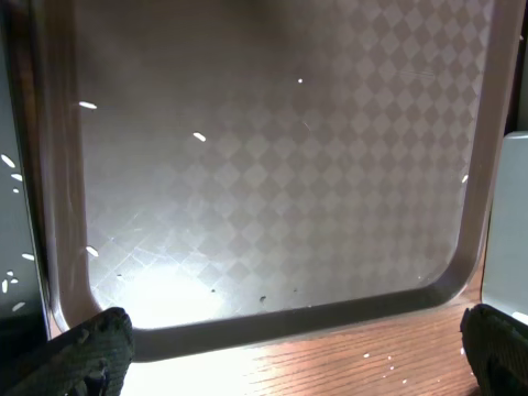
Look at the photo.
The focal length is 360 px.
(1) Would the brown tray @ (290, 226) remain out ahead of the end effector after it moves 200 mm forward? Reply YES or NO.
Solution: NO.
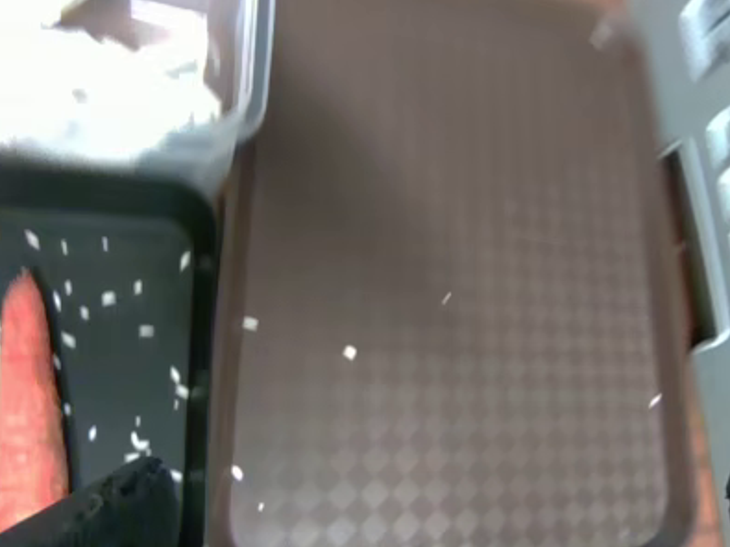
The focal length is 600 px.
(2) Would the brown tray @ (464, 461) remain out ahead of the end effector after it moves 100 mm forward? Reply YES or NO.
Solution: YES.
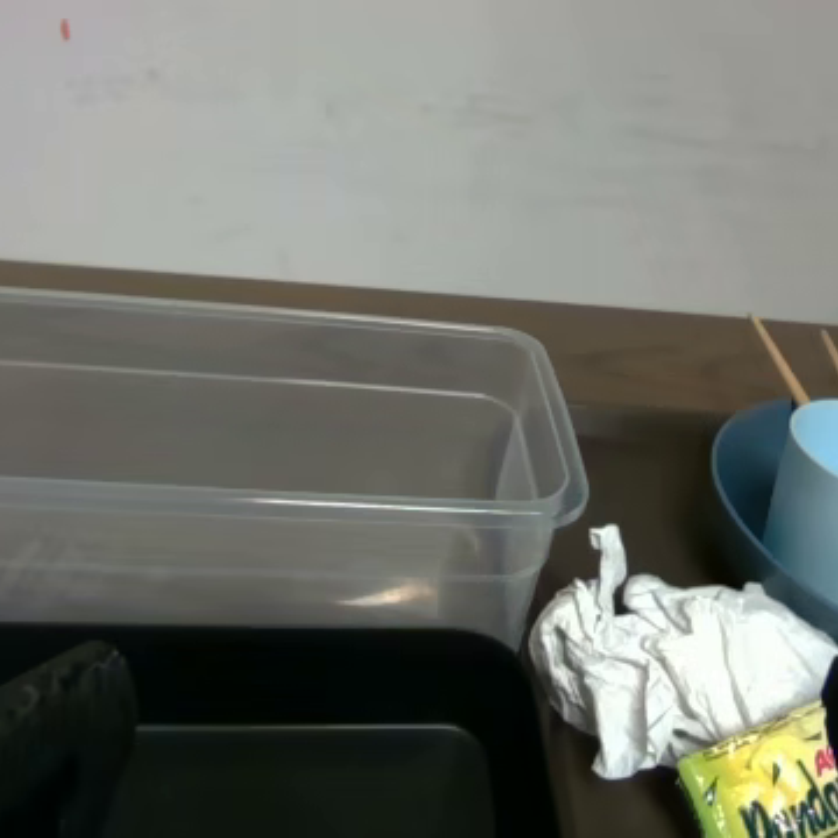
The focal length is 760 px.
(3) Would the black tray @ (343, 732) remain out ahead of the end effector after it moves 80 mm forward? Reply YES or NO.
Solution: YES.
